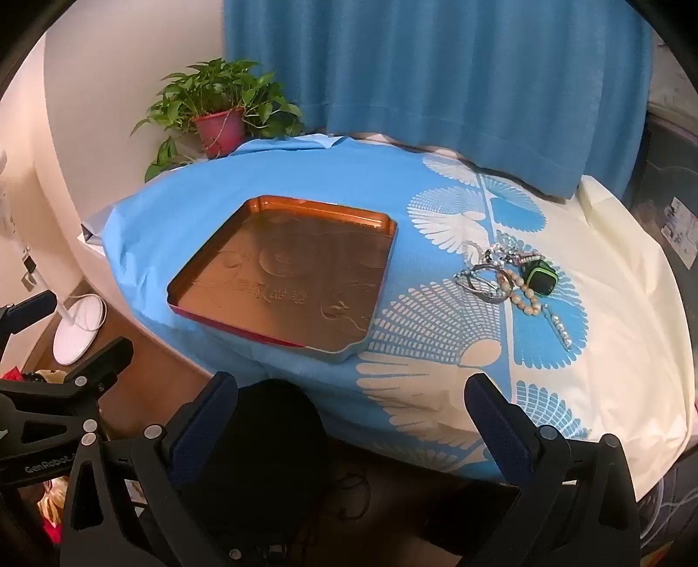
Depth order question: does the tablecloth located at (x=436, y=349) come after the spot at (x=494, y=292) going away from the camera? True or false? False.
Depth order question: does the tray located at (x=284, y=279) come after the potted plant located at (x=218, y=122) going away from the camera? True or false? False.
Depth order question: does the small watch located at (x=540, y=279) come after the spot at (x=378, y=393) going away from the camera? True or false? True.
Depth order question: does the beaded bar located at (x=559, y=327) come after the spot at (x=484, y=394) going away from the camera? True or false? True.
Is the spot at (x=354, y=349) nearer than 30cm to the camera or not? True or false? True.
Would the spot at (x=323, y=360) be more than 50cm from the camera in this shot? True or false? False.
